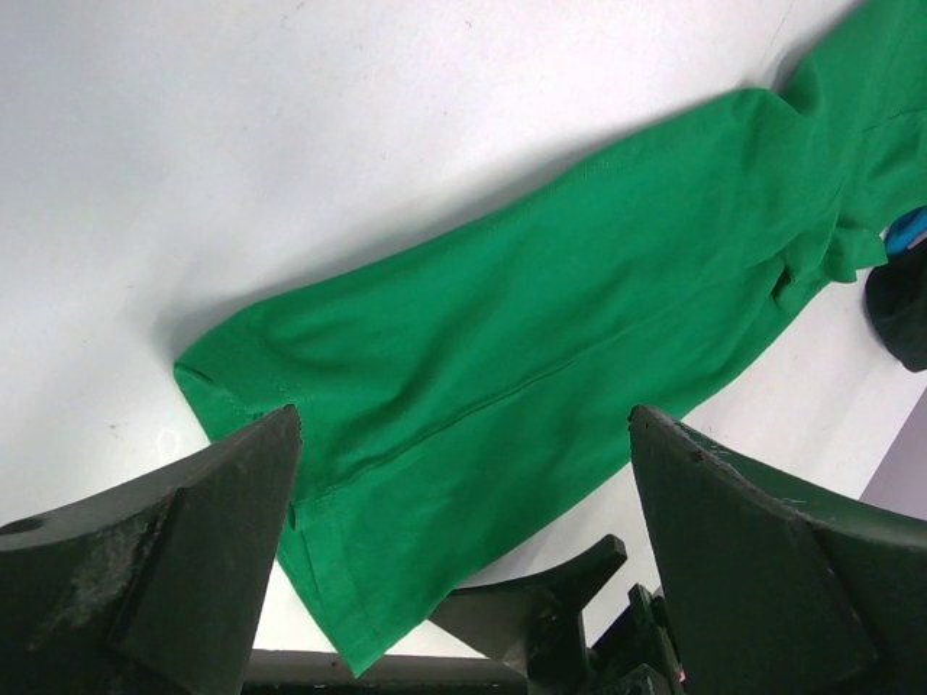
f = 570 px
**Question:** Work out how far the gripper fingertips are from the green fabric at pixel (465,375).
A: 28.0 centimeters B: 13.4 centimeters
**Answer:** B

